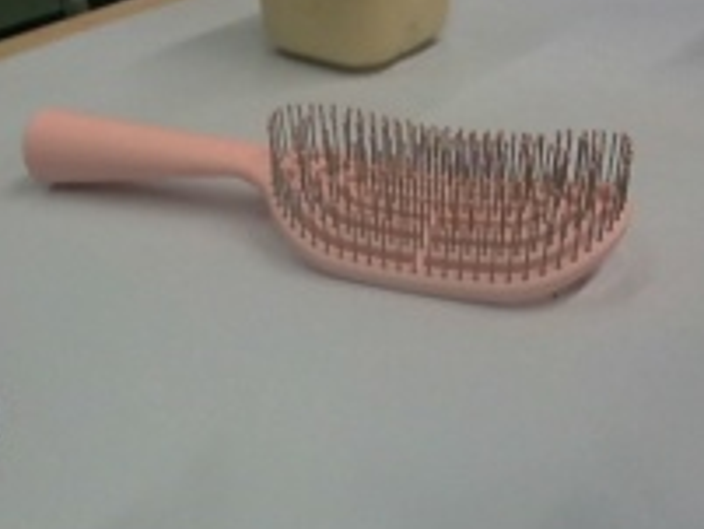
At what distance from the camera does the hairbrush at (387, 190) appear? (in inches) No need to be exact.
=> It's about 11 inches away.
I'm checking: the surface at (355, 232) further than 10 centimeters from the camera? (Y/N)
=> Y
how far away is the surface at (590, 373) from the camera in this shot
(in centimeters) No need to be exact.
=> Somewhere near 22 centimeters.
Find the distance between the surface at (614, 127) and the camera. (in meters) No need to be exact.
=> It's about 0.34 meters away.
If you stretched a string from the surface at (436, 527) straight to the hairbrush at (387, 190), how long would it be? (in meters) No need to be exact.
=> Estimated: 0.13 meters.
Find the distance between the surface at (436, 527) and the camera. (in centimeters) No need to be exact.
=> Estimated at 18 centimeters.
